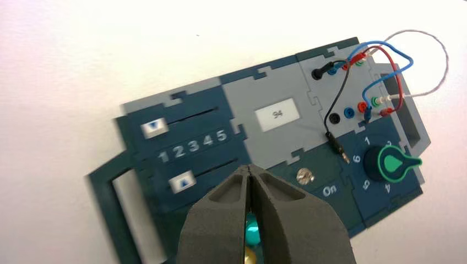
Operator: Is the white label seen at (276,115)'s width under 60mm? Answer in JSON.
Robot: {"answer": true}
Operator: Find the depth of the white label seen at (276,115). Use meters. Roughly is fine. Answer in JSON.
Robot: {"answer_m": 0.27}
